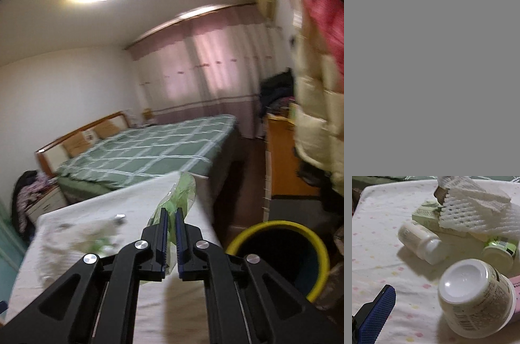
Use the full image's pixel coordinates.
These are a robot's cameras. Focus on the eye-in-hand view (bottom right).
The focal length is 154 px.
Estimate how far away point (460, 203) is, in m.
0.214
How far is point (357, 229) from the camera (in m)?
0.315
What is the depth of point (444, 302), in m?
0.144
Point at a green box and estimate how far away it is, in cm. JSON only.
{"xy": [430, 220], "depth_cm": 30.5}
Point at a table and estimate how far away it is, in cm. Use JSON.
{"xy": [362, 255], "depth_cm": 25.6}
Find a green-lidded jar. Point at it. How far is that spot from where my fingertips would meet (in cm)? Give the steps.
Where the fingertips would meet: pixel (455, 284), depth ≈ 13.1 cm
Green-lidded jar: pixel (500, 252), depth ≈ 20.8 cm
Ahead = object depth − fingertip depth = 20.8 − 13.1 = 7.7 cm
Right of the fingertips ≈ 6.2 cm
Down from the fingertips ≈ -2.3 cm
Total distance = √(ahead² + right² + down²) = √(7.7² + 6.2² + (-2.3)²) = 10.1 cm
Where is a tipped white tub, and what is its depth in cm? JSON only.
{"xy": [477, 300], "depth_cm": 13.0}
